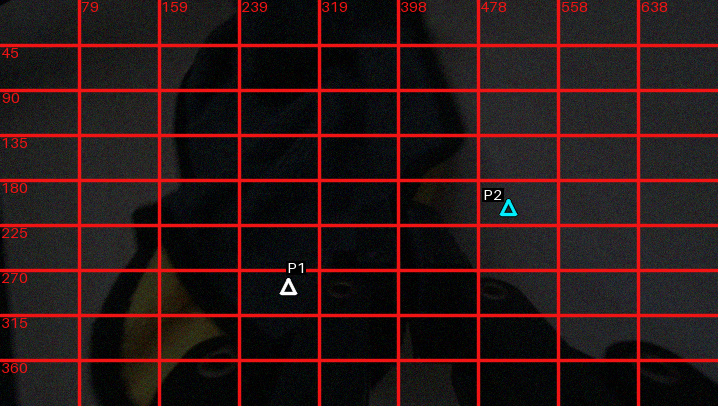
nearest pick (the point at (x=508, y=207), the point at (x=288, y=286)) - The point at (x=288, y=286)
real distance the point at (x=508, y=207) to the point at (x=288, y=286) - 101 millimetres
